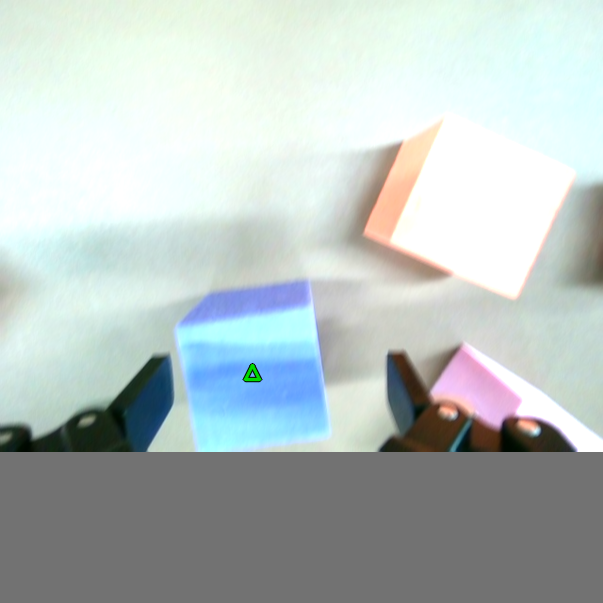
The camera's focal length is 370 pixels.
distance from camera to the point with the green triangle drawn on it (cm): 15.9
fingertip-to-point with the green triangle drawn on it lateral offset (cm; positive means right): -1.2
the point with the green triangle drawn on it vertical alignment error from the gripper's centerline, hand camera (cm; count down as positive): 0.3
